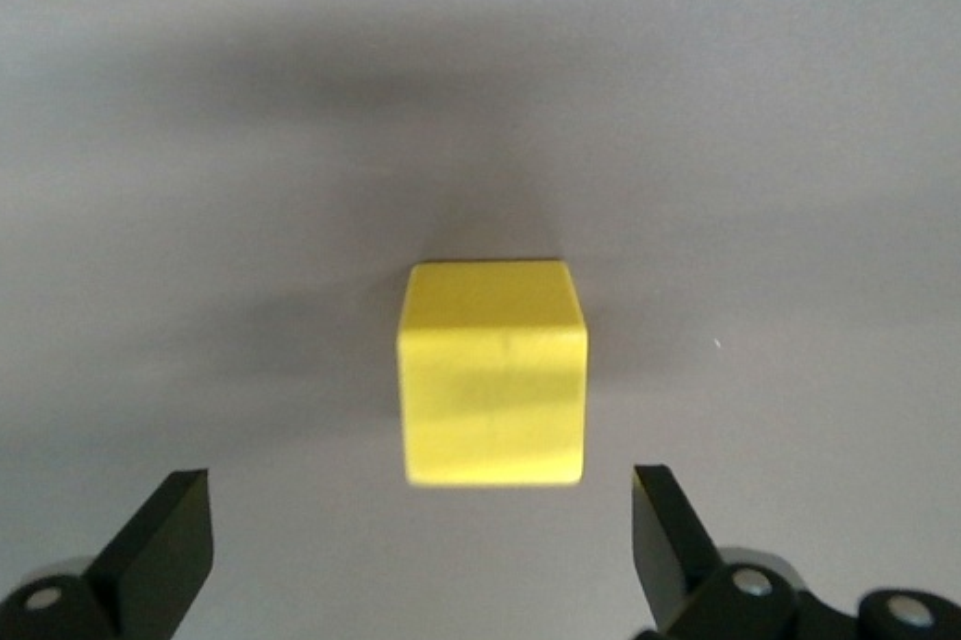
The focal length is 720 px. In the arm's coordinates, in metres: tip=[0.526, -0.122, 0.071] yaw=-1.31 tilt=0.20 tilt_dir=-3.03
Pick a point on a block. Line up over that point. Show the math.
Block: at (491, 370)
Going straight down, the gripper lands at: (431, 404)
Error right in the picture ≈ 0.016 m
Error up in the picture ≈ 0.010 m
Picture right, in the arm's axes = (cos(yaw), sin(yaw)) = (cos(-1.31), sin(-1.31)) = (0.258, -0.966)
Picture up, in the arm's axes = (-sin(yaw), cos(yaw)) = (0.966, 0.258)
Move = error right × picture right + error up × picture up = 0.016 × (0.258, -0.966) + 0.010 × (0.966, 0.258) = (0.014, -0.013) m
New position = tip + move = (0.526, -0.122) + (0.014, -0.013) = (0.540, -0.135) m
Distance to move = √(0.014² + (-0.013)²) = 0.019 m
Lined up before moving (within 0.02 m)? 0.019 < 0.02, so yes
